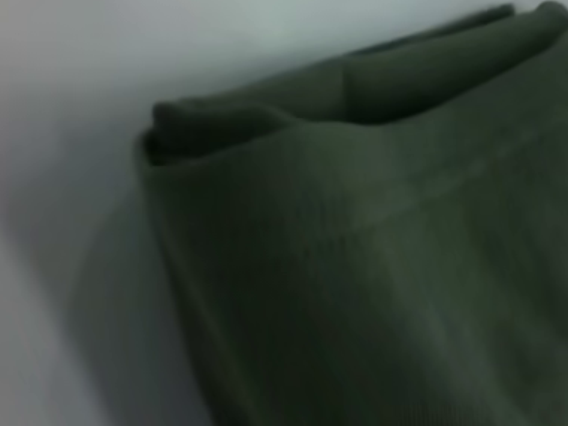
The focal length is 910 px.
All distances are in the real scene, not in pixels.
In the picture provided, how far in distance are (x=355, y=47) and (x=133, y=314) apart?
10.5 centimetres

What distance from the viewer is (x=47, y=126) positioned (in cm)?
17.1

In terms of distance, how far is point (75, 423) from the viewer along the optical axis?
6.59 inches

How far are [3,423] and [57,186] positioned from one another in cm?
4.3

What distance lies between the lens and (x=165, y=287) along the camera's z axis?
0.613 feet

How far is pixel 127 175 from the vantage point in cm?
18.5

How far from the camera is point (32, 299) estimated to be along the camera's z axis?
164 millimetres

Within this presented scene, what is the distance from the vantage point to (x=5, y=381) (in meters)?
0.159

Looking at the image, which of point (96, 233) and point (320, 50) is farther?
point (320, 50)

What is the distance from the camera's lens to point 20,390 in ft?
0.527

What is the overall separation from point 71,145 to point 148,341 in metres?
0.042

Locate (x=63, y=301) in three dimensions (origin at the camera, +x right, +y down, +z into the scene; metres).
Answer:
(-0.040, 0.016, 0.168)

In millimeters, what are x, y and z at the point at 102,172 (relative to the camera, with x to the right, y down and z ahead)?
(-36, -8, 178)

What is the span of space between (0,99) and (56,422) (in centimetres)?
5.9

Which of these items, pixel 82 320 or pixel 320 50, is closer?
pixel 82 320

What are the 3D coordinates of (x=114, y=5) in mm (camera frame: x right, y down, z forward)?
(-35, -43, 187)

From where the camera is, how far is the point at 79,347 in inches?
6.68

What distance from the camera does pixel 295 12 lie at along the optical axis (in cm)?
22.9
